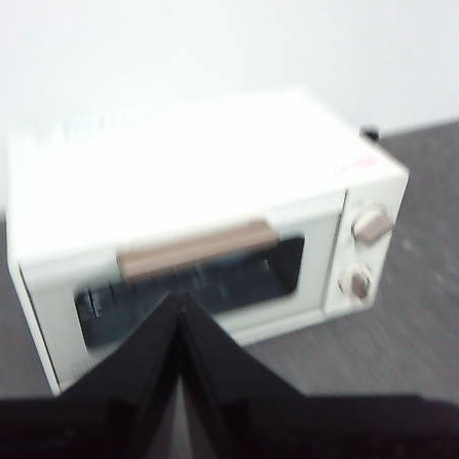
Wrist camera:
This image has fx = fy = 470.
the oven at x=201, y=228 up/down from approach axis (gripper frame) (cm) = down: 7.9
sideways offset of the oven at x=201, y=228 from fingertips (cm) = right: 1.9
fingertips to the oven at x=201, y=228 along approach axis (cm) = 25.9
